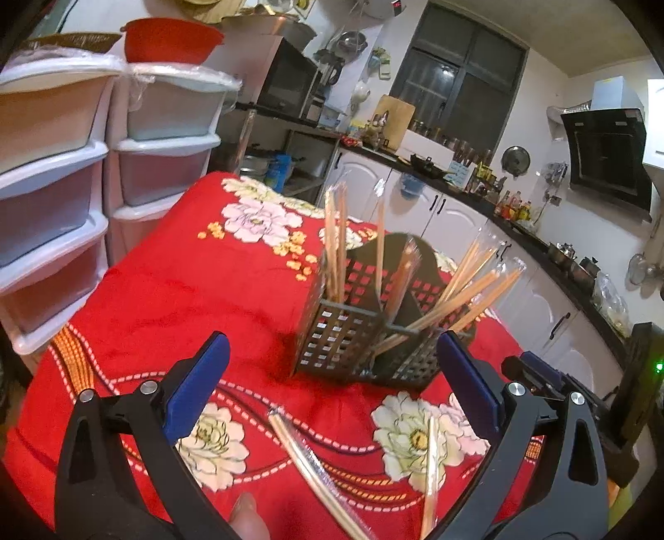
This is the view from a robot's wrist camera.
how far apart pixel (340, 82) and pixel (301, 210)
I need it in inches.
about 67.1 inches
What's the as-the-crow-flies distance from pixel (518, 430) to pixel (294, 298), in inches?
about 12.7 inches
dist pixel (389, 371) to pixel (234, 157), in inches?
about 27.9 inches
Checking: how far is pixel (340, 82) from my camera right now, in inches?
about 65.1 inches
Quick one: depth of pixel (389, 371), in inches?
about 10.2 inches
Where along the depth axis is pixel (301, 210), counting from the camera, in inches?
about 22.9 inches
How much distance separates the camera from pixel (234, 157), in inches?
about 27.0 inches
